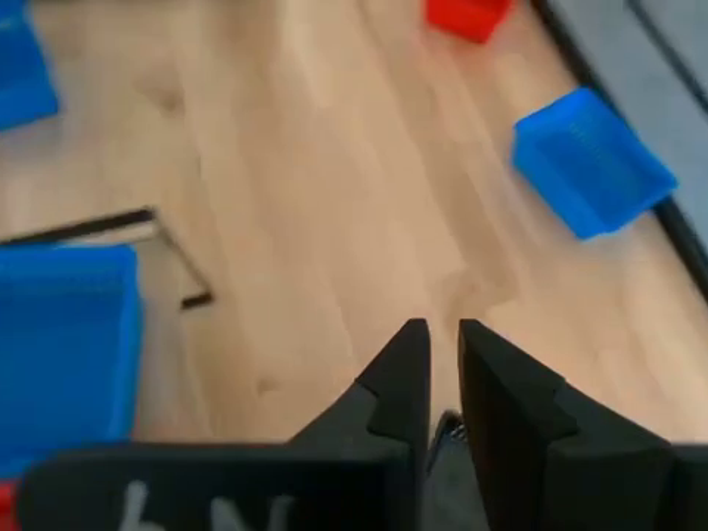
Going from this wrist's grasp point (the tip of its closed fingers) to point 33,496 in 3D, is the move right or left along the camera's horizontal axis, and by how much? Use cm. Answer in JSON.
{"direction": "left", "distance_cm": 4.2}

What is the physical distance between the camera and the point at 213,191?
0.52 m

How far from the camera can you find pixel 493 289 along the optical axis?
1.631ft

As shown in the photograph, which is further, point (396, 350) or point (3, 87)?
point (3, 87)

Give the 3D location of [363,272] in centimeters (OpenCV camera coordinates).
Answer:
(1.1, 0.7, 49.6)

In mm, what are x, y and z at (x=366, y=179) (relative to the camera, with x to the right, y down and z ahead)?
(15, -97, 535)

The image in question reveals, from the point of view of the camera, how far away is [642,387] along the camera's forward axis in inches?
18.48

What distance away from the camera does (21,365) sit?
0.29m

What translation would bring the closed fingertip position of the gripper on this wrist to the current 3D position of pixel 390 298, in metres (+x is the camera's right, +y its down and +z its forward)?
(0.020, 0.016, 0.379)

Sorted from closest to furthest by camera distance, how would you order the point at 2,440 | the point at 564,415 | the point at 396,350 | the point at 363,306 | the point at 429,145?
the point at 564,415 < the point at 396,350 < the point at 2,440 < the point at 363,306 < the point at 429,145

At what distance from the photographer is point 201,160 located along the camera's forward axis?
0.53 m

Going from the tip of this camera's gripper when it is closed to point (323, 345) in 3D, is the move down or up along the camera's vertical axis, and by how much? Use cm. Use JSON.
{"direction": "down", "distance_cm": 6.0}

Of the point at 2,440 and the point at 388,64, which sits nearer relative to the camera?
the point at 2,440

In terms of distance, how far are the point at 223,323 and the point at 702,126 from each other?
1961mm

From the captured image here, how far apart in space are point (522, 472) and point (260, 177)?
1.625 feet

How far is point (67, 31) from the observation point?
583 millimetres

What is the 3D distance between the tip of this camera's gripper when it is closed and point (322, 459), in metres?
0.08

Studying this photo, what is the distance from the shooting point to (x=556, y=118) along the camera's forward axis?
0.54 m

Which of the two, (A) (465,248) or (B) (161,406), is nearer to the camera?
(B) (161,406)

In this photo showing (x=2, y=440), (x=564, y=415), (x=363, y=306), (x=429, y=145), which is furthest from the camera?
(x=429, y=145)

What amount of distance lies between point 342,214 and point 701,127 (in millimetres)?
1808

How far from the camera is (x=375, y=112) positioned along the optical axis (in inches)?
22.37

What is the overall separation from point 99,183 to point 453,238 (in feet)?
1.24

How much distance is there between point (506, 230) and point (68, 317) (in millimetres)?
415

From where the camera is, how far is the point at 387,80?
58.8cm

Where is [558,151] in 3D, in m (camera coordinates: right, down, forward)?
(0.248, -0.139, 0.561)

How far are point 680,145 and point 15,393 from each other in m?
2.00
